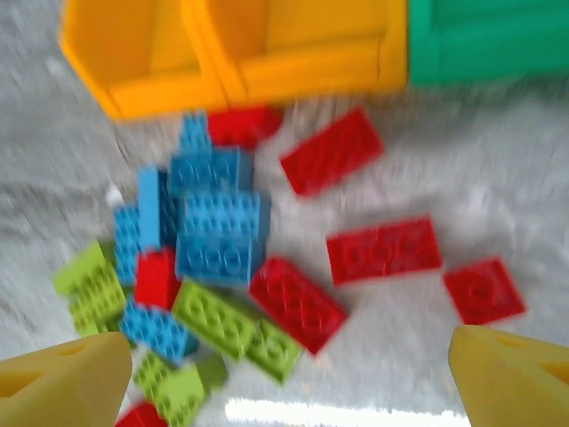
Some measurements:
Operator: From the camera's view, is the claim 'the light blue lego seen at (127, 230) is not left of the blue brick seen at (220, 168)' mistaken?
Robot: yes
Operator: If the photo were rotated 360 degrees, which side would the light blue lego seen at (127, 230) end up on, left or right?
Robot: left
